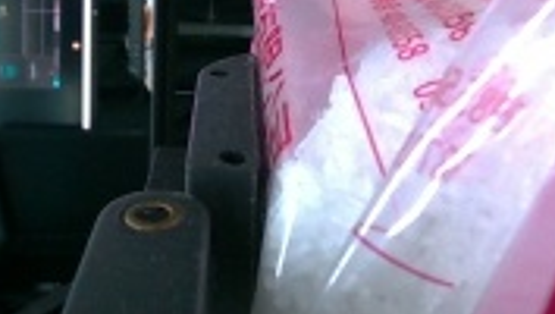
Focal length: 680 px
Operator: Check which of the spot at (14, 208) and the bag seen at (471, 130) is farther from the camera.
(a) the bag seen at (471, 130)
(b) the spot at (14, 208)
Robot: (b) the spot at (14, 208)
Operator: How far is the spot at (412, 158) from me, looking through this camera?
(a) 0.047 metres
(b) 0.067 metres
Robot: (b) 0.067 metres
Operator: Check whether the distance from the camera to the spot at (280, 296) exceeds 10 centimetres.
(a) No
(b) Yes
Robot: (a) No
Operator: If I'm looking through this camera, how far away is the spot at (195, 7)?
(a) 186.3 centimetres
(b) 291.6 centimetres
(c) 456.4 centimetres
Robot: (a) 186.3 centimetres
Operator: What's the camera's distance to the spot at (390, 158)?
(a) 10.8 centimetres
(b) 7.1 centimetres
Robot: (b) 7.1 centimetres
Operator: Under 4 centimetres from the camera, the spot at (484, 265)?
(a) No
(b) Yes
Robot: (a) No
